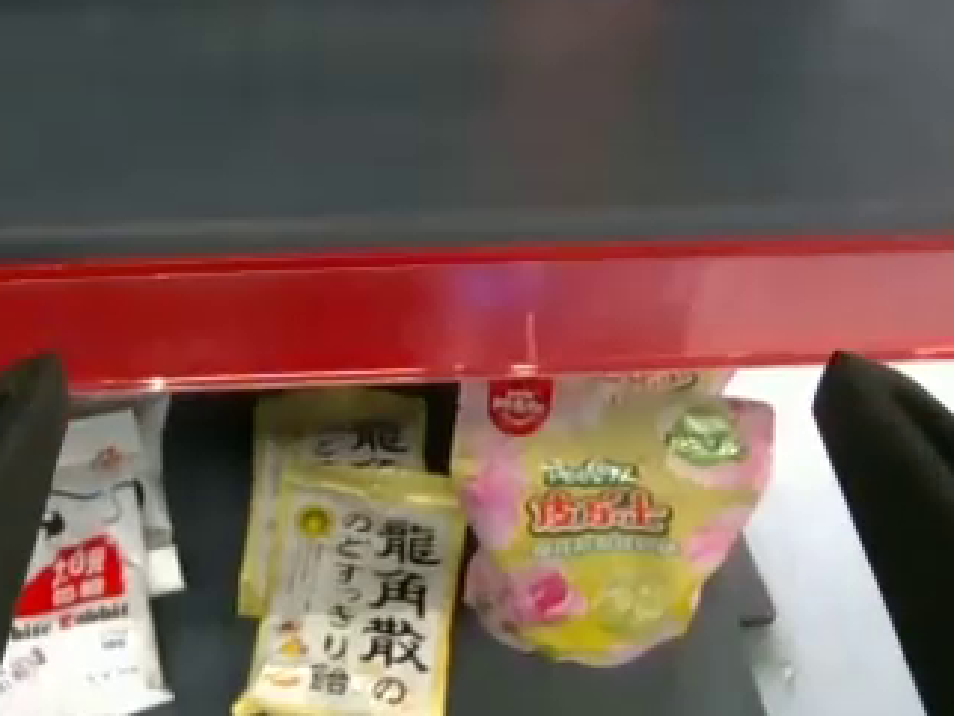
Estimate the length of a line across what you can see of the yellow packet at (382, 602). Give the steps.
True span ≈ 11.8 cm
Endpoints: (275, 589), (452, 611)
Span in pixels = sqrt((452 - 275)^2 + (611 - 589)^2) = 178 px
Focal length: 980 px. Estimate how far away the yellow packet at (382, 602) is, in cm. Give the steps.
Distance = focal length * true span / span in pixels = 980 * 11.8 / 178 = 65.0 cm
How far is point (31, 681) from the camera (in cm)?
62.0
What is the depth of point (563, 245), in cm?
27.7
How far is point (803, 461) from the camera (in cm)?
132.0
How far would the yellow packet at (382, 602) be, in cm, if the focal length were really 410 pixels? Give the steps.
Distance = focal length * true span / span in pixels = 410 * 11.8 / 178 = 27.2 cm
